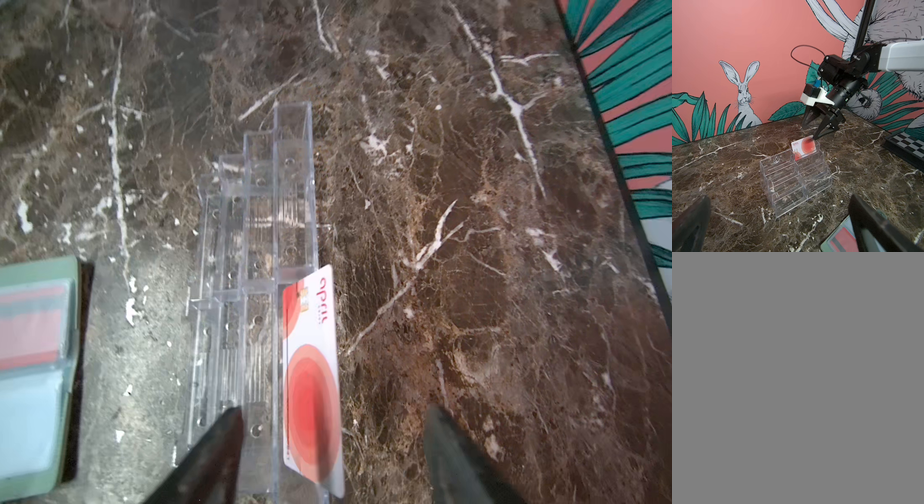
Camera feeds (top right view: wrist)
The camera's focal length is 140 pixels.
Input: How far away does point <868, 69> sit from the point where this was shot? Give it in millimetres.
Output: 365 millimetres.
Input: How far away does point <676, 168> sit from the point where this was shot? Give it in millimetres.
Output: 426 millimetres.
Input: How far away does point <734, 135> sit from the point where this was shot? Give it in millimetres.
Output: 603 millimetres.
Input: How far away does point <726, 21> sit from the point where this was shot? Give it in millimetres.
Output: 460 millimetres.
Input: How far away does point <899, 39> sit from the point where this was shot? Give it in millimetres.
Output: 711 millimetres.
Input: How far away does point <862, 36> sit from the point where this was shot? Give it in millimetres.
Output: 824 millimetres.
